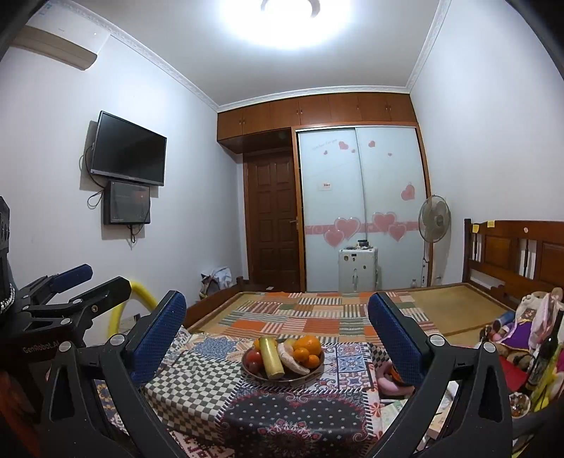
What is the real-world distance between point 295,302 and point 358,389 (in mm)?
1121

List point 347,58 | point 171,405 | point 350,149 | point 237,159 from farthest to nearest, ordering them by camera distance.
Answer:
point 237,159
point 350,149
point 347,58
point 171,405

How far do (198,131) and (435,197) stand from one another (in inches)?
101.46

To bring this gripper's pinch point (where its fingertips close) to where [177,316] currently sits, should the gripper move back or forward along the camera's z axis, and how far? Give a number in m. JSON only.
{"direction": "back", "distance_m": 0.023}

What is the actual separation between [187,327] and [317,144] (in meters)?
2.240

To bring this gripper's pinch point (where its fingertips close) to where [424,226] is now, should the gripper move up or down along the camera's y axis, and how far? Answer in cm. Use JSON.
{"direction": "up", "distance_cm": 10.1}

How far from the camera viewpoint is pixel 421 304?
1.089 m

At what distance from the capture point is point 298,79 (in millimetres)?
2058

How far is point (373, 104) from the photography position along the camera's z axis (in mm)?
2087

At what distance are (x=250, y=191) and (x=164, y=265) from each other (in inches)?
74.51

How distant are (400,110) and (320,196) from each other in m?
1.515

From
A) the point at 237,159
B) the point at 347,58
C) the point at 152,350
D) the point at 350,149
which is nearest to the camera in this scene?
the point at 152,350

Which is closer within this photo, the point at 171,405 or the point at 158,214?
the point at 171,405

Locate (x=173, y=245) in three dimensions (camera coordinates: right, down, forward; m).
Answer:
(-0.933, 0.099, 1.844)

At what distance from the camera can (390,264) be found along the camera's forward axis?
2.158 m

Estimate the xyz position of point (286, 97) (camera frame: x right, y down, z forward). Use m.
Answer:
(0.130, -1.714, 2.341)

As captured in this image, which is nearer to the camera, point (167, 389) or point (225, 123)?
point (167, 389)

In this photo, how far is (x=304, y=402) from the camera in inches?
12.54

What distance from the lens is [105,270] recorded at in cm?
110.5

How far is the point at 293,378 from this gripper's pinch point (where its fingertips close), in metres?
0.368

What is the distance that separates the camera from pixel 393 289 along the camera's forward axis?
7.026 feet

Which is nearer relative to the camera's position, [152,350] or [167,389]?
[152,350]

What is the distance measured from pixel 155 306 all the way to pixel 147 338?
69.04 inches

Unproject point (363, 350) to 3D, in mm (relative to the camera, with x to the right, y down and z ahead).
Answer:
(231, 303, 480)

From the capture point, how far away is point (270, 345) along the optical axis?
1.430ft

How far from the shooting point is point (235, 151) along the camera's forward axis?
3131 millimetres

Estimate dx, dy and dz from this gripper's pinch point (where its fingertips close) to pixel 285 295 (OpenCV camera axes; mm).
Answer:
(74, 421, 1470)
